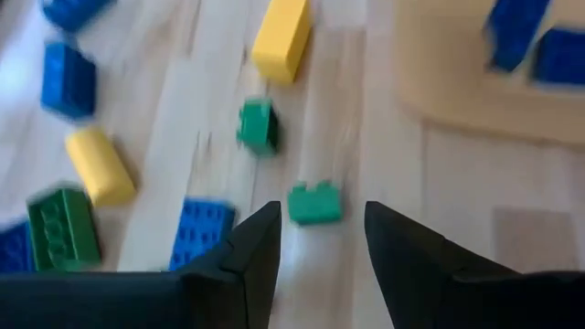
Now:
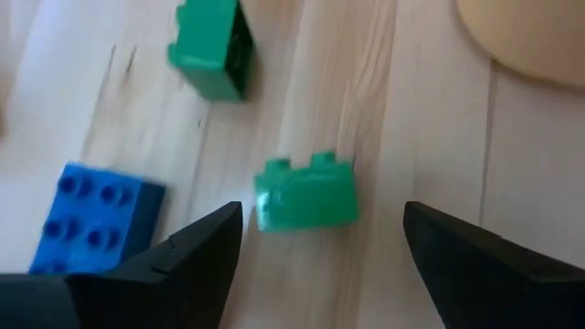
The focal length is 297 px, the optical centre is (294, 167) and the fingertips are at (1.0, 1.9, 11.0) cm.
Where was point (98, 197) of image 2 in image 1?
[205, 214]
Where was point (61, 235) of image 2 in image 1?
[187, 237]
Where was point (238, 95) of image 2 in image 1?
[273, 151]
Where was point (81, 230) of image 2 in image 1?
[197, 234]
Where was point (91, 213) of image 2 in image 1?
[202, 223]
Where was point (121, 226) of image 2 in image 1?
[217, 229]
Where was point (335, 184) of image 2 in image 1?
[330, 199]
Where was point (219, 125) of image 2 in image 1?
[263, 169]
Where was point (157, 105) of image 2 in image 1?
[227, 161]
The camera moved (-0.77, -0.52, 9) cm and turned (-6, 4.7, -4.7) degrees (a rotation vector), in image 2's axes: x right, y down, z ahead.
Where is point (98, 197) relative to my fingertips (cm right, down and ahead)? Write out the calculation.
In image 1: (205, 214)
Lens distortion: small
Corrected for the turn = (205, 214) rotated by (6, -4.7, 4.7) degrees = (176, 175)
Shift in x = 176 - 98 = 78 px
Pixels from centre = 176 - 294 = -118 px
Depth = (focal length · move right - pixels from centre · move ahead) / shift = (297 · (-0.77) - (-118) · 9) / 78 = (-228.69 - (-1062)) / 78 = 833.31 / 78 = 10.7 cm
Right of the camera = (x - centre x) · depth / focal length = (98 - 294) · 10.7 / 297 = -7.1 cm
Down from the camera = (y - centre y) · depth / focal length = (197 - 167) · 10.7 / 297 = 1.1 cm
From the fingertips = (right, down, depth) - fingertips = (-7.1, 1.1, 10.7) - (1.0, 1.9, 11.0) = (-8.1, -0.8, -0.3) cm
Between the fingers? no
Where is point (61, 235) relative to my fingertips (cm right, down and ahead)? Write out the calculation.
In image 1: (187, 237)
Lens distortion: small
Corrected for the turn = (187, 237) rotated by (6, -4.7, 4.7) degrees = (157, 197)
Shift in x = 157 - 61 = 96 px
Pixels from centre = 157 - 294 = -137 px
Depth = (focal length · move right - pixels from centre · move ahead) / shift = (297 · (-0.77) - (-137) · 9) / 96 = (-228.69 - (-1233)) / 96 = 1004.31 / 96 = 10.5 cm
Right of the camera = (x - centre x) · depth / focal length = (61 - 294) · 10.5 / 297 = -8.2 cm
Down from the camera = (y - centre y) · depth / focal length = (235 - 167) · 10.5 / 297 = 2.4 cm
From the fingertips = (right, down, depth) - fingertips = (-8.2, 2.4, 10.5) - (1.0, 1.9, 11.0) = (-9.2, 0.5, -0.5) cm
Between the fingers? no
